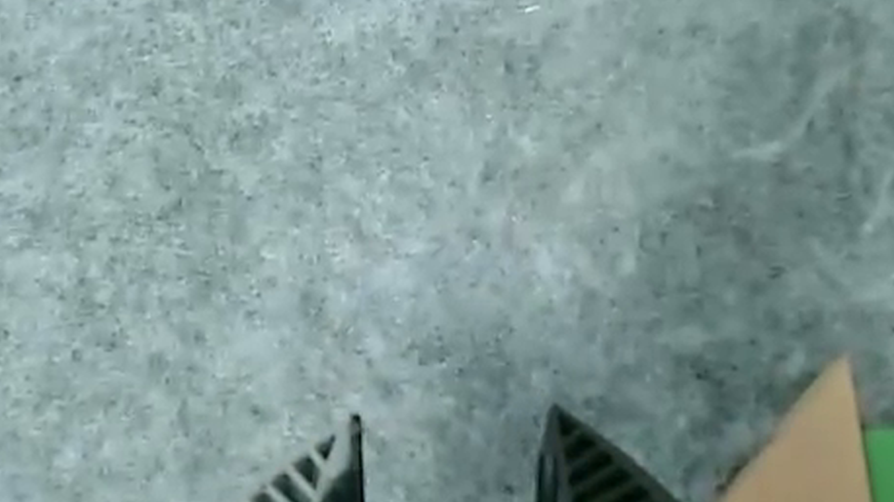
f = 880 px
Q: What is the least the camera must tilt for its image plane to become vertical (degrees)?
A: 71 degrees.
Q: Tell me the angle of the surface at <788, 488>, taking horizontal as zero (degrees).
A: 2 degrees.
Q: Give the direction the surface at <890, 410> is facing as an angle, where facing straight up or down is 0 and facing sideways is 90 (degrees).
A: 0 degrees.
